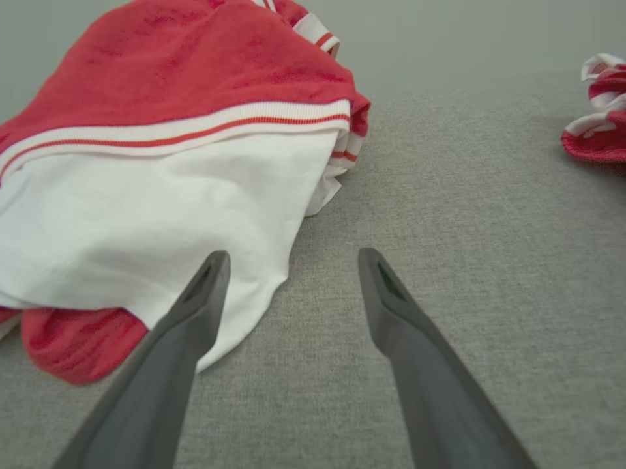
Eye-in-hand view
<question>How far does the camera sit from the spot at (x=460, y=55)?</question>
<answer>The camera sees the spot at (x=460, y=55) at a depth of 49.2 cm.</answer>
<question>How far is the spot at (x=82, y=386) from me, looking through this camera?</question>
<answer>The depth of the spot at (x=82, y=386) is 11.9 cm.</answer>
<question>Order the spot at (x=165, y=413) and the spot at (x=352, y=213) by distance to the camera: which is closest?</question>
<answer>Of the spot at (x=165, y=413) and the spot at (x=352, y=213), the camera is closer to the spot at (x=165, y=413).</answer>
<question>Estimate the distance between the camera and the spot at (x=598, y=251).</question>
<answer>From where the picture was taken, the spot at (x=598, y=251) is about 15.1 cm away.</answer>
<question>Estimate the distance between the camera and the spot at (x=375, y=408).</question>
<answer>Judging by eye, the spot at (x=375, y=408) is 11.2 cm from the camera.</answer>
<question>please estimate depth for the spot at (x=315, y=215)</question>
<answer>The estimated depth of the spot at (x=315, y=215) from the camera is 17.5 cm.</answer>
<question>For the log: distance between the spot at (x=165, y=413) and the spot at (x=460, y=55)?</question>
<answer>The direct distance between the spot at (x=165, y=413) and the spot at (x=460, y=55) works out to 58.2 cm.</answer>
